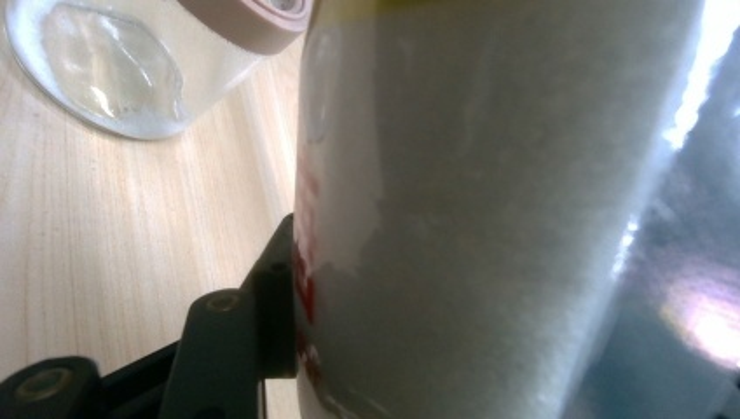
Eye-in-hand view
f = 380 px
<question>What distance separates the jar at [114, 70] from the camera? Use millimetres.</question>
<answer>146</answer>
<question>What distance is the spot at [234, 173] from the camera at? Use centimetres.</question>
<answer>21.3</answer>
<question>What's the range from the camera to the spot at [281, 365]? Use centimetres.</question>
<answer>7.6</answer>
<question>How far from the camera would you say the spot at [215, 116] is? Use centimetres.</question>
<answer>21.7</answer>
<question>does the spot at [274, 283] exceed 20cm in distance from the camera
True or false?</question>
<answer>False.</answer>
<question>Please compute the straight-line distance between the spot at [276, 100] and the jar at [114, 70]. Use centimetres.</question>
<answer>13.3</answer>
